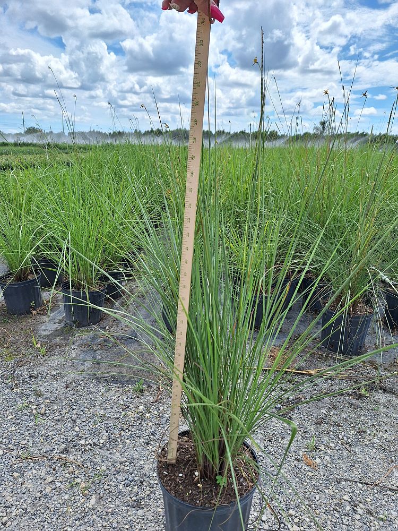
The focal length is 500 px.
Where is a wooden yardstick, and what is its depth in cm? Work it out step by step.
Location: (189, 221)
Endpoints: (170, 460), (202, 14)
Apparent size = sqrt((202 - 170)**2 + (460 - 14)**2) = 447 px
Real size ~ 89.0 cm
Depth = focal length * real size / apparent size = 500 * 89.0 / 447 = 99.6 cm
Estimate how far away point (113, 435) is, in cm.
145.9
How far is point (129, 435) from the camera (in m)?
1.459
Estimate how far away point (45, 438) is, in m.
1.462
